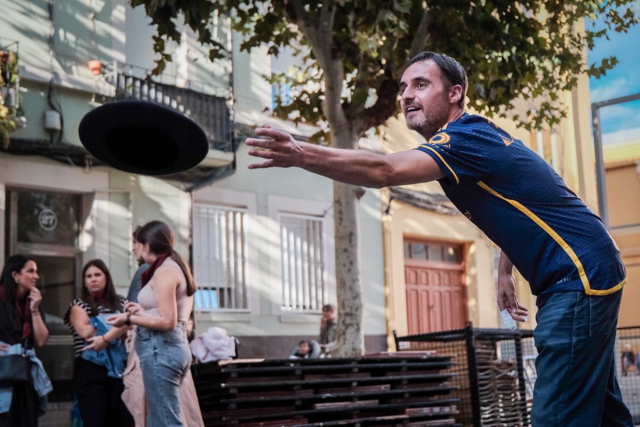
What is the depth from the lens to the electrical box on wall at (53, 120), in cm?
1391.4
